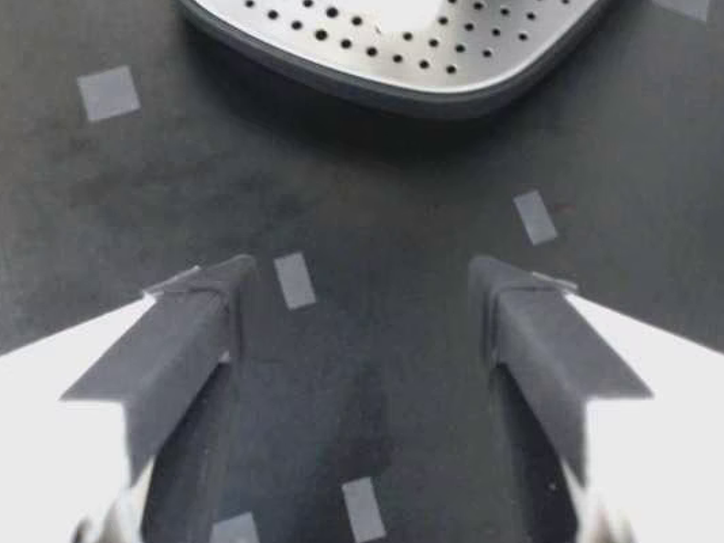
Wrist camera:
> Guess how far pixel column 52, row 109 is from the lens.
31.5 cm
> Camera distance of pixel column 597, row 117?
32.5 cm
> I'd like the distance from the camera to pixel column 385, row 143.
31.9 cm
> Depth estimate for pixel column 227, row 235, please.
30.4 cm
